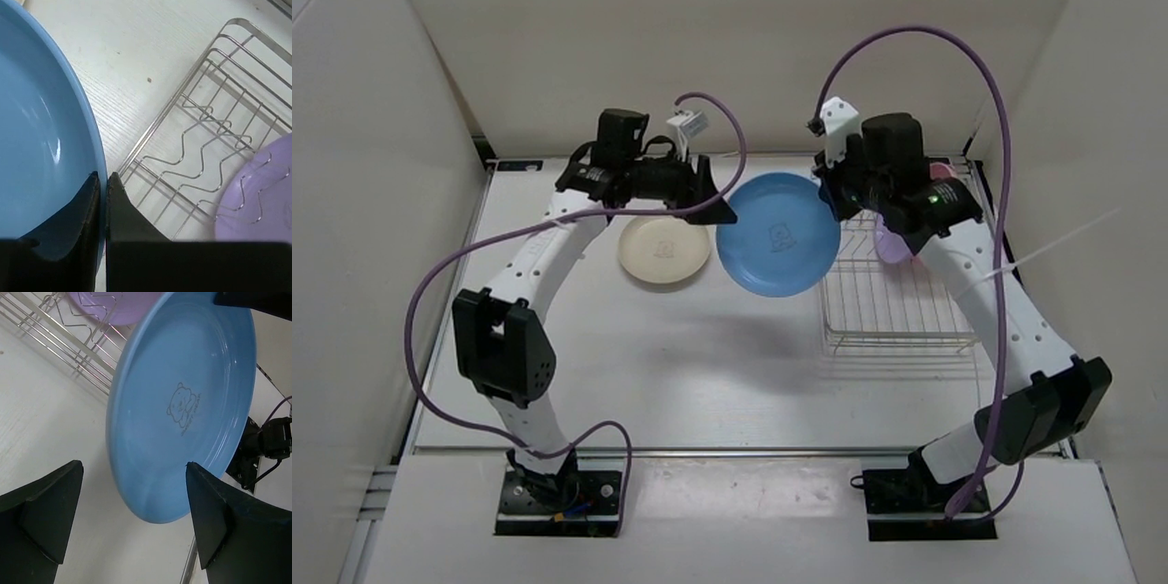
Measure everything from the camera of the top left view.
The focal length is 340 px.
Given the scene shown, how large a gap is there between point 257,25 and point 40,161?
17.67 inches

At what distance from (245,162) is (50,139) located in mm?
367

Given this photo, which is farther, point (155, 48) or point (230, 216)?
point (155, 48)

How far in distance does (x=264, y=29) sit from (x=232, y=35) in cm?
5.6

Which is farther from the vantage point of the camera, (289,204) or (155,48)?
(155,48)

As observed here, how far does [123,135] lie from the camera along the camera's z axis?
17.76 inches

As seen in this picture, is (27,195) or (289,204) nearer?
(27,195)

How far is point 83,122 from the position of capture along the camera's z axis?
155 millimetres

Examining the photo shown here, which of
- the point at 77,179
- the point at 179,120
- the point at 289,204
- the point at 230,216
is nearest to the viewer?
the point at 77,179

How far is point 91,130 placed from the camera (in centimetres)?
14.9

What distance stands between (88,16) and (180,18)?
0.427 ft

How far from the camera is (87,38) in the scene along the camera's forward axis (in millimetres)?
453

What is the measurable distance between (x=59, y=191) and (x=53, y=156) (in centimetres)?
1.8

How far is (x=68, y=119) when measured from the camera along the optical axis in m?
0.162

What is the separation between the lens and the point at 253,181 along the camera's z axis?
0.444 meters

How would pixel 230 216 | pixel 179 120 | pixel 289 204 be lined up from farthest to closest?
pixel 179 120 → pixel 230 216 → pixel 289 204

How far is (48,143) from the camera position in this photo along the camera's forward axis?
6.65 inches

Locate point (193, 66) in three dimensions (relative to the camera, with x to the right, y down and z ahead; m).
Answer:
(0.065, -0.111, 0.480)

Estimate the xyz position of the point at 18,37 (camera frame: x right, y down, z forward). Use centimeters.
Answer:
(-6.0, -5.1, 15.6)

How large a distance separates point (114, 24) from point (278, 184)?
0.295m

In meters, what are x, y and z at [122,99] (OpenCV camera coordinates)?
(-0.033, -0.062, 0.456)

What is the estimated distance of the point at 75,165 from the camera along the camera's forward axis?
16.5cm

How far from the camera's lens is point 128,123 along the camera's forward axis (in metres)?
0.454
